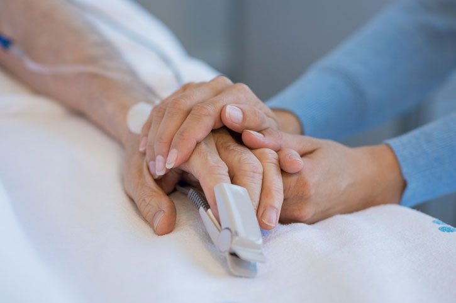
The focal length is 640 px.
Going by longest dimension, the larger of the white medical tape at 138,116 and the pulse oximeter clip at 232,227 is the pulse oximeter clip.
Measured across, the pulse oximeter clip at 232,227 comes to 1.3 inches.
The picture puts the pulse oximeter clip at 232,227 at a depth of 16.9 inches.
